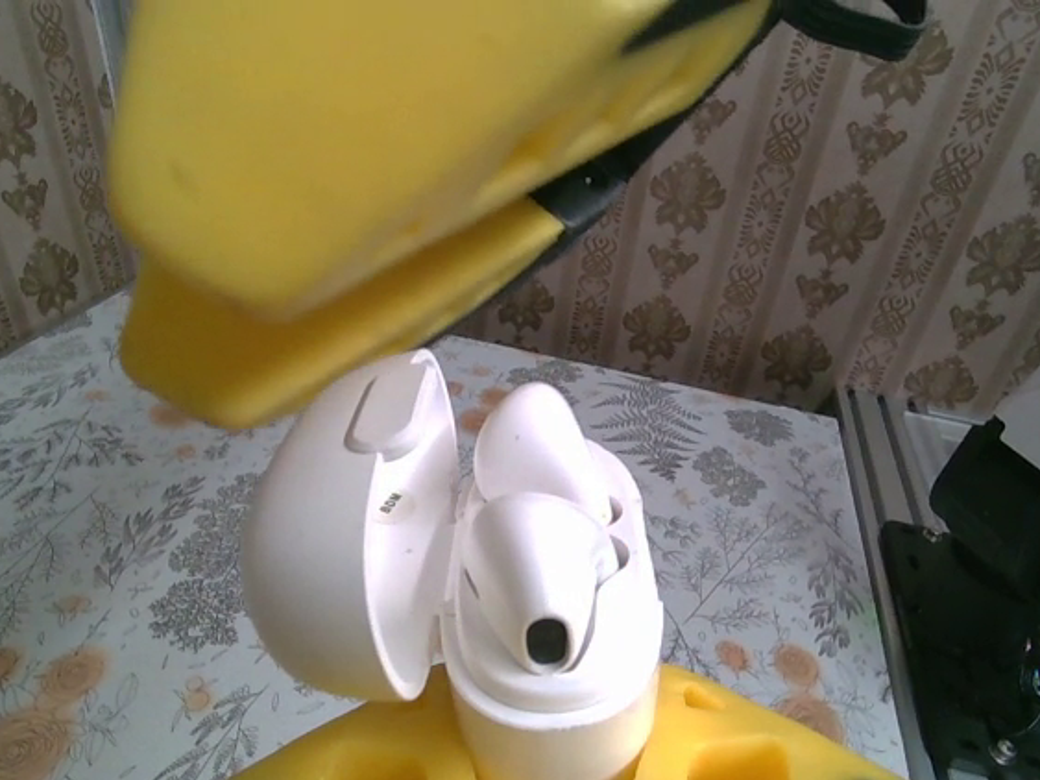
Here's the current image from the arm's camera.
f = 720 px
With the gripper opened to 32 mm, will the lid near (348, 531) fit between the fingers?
yes
